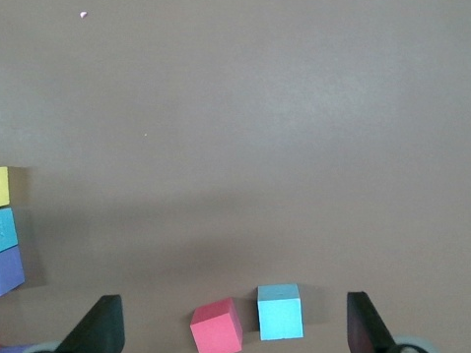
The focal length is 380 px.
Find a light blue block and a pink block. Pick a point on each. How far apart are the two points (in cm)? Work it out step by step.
Light blue block: pixel (277, 300), depth ~ 54.6 cm
Pink block: pixel (216, 327), depth ~ 54.3 cm
Offset in the image plane ~ 9.6 cm
Depth offset = 54.6 - 54.3 = 0.3 cm
Total distance = sqrt(offset in the image plane**2 + depth offset**2) = sqrt(9.6**2 + 0.3**2) = 9.6 cm
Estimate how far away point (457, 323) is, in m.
0.606
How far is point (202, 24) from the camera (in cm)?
57.3
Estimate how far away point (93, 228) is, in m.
0.589
